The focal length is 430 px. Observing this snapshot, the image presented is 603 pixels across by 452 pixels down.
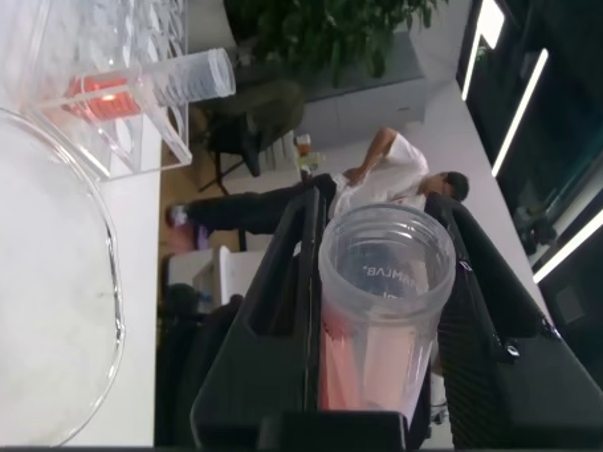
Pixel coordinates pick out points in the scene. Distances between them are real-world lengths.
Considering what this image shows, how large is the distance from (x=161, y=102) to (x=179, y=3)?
0.706ft

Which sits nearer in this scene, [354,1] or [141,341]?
[141,341]

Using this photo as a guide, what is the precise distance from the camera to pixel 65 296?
0.277 meters

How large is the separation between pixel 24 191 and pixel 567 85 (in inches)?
190.11

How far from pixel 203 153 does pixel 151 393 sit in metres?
2.840

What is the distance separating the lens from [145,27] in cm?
36.9

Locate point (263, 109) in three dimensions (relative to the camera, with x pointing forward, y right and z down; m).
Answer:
(2.594, -0.222, -0.695)

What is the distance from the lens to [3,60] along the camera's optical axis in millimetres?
270

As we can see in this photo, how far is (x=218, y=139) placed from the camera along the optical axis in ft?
9.200

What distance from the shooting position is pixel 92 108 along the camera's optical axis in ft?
0.964

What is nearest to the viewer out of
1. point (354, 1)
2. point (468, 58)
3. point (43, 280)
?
point (43, 280)

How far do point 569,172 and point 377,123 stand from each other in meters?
2.009

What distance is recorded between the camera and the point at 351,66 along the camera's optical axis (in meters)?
3.051

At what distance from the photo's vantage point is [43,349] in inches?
9.83

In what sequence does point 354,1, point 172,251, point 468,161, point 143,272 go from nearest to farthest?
point 143,272 < point 172,251 < point 354,1 < point 468,161

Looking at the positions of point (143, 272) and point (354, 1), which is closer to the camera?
point (143, 272)

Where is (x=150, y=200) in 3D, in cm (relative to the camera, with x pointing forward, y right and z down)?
(42.0, -14.1, -2.4)

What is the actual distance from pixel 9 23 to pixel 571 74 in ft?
15.529

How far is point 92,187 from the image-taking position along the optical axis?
328mm

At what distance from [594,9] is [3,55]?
4.624m

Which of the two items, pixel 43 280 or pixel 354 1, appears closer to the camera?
pixel 43 280

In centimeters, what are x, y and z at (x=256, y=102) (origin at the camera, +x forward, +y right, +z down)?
(250.4, -25.2, -70.8)

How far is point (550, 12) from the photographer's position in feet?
13.349
